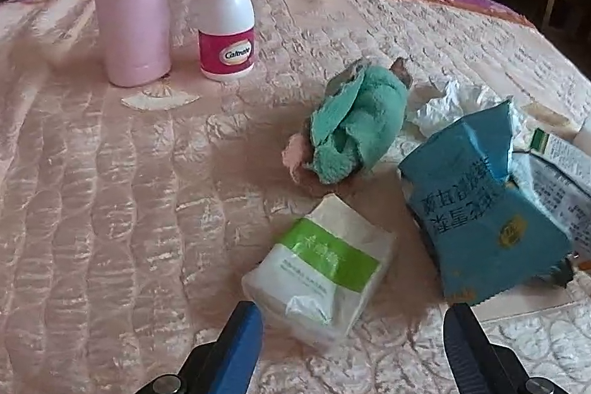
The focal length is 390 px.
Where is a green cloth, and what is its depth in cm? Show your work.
Location: (358, 118)
Edges: (318, 108), (391, 144)
Size in pixels = sqrt((391 - 318)^2 + (144 - 108)^2) = 81 px
True size ≈ 5.4 cm
Depth = focal length * true size / size in pixels = 390 * 5.4 / 81 = 26.0 cm
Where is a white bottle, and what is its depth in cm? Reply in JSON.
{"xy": [225, 7], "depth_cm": 26.3}
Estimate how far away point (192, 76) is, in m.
0.309
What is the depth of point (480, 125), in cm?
21.8
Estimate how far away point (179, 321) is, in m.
0.175
